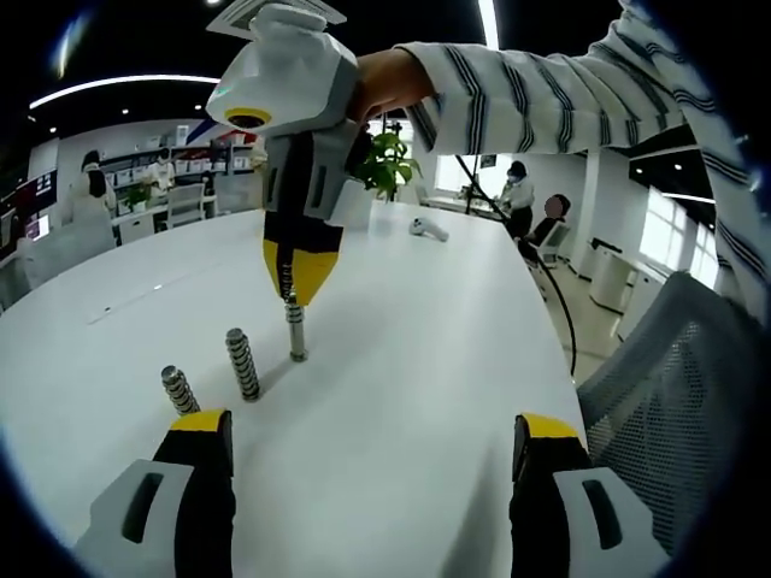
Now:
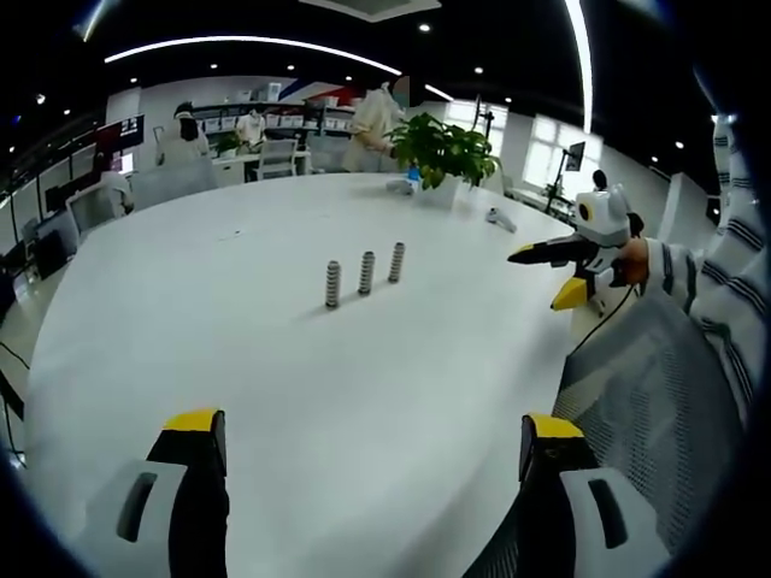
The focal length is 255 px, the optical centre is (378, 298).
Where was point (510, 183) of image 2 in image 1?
[423, 193]
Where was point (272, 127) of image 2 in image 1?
[182, 173]
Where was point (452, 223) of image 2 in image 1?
[373, 243]
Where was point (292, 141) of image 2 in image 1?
[199, 186]
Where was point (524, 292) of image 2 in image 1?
[491, 317]
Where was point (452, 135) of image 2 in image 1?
hidden
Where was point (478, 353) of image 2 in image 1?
[470, 459]
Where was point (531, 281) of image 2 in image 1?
[492, 297]
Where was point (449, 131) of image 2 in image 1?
hidden
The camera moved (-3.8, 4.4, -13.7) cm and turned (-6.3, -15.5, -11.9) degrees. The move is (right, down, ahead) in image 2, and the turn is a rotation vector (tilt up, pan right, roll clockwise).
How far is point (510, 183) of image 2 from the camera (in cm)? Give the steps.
Same point in image 1: (423, 193)
Lens distortion: too large to triangulate
Depth by eye ≈ 320.8 cm
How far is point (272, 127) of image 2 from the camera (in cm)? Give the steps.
Same point in image 1: (182, 173)
Lens distortion: too large to triangulate
Depth by eye ≈ 434.2 cm
